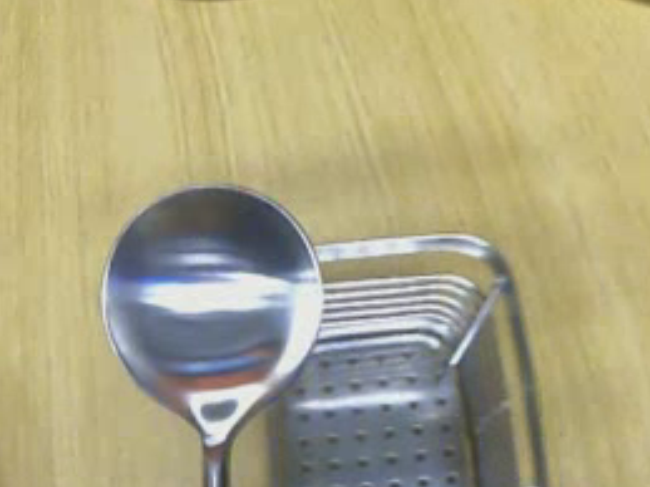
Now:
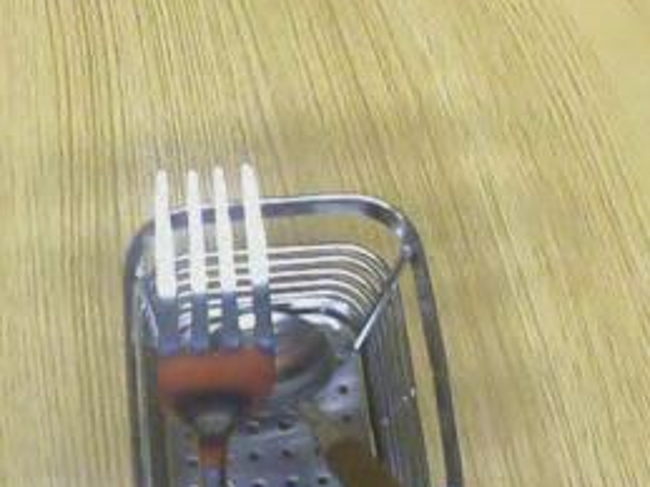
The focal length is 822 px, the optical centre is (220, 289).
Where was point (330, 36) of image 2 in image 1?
[425, 72]
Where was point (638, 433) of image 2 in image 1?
out of view
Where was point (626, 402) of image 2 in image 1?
out of view
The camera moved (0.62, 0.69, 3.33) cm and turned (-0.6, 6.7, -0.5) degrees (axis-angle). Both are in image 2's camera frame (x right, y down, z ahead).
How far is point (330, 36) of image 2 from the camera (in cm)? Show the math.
Same point in image 1: (425, 72)
Lens distortion: too large to triangulate
Estimated depth ≈ 35.7 cm
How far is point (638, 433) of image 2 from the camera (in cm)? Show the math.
Same point in image 1: out of view, so can't triangulate
Estimated depth ≈ 27.1 cm
